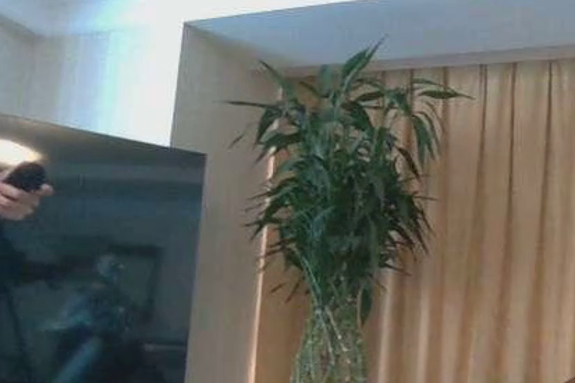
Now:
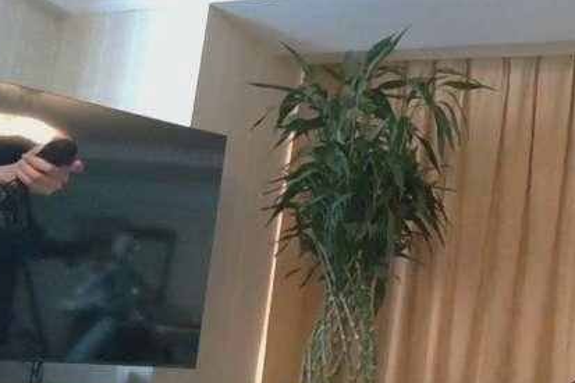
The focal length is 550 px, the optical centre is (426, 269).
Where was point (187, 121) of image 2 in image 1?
[165, 142]
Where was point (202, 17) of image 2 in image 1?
[177, 36]
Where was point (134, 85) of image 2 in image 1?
[110, 107]
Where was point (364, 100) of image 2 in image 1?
[342, 113]
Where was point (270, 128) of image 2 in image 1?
[250, 145]
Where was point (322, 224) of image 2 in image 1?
[305, 239]
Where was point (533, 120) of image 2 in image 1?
[512, 126]
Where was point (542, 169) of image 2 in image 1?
[522, 174]
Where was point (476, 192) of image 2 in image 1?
[459, 200]
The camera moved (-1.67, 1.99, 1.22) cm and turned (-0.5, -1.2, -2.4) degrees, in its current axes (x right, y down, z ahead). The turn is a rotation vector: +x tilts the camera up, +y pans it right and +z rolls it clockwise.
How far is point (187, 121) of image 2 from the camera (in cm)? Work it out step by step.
In image 1: (165, 142)
Lens distortion: small
Corrected for the turn = (165, 142) rotated by (0.5, 1.2, 2.4) degrees = (184, 128)
Parallax in y = 128 - 121 = 7 px, too small to triangulate
Estimated depth ~ 236.4 cm
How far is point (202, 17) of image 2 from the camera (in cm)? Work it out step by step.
In image 1: (177, 36)
Lens distortion: small
Corrected for the turn = (177, 36) rotated by (0.5, 1.2, 2.4) degrees = (200, 23)
Parallax in y = 23 - 17 = 6 px, too small to triangulate
Estimated depth ~ 240.3 cm
